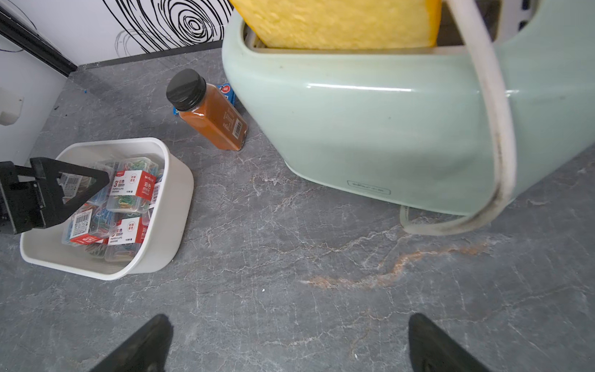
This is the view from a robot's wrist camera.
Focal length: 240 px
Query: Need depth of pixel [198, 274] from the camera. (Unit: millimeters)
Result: 298
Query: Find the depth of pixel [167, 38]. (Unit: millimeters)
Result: 488
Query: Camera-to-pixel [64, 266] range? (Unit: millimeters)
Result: 282
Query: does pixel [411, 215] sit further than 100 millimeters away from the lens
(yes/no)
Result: yes
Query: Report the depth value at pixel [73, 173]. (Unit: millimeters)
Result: 272
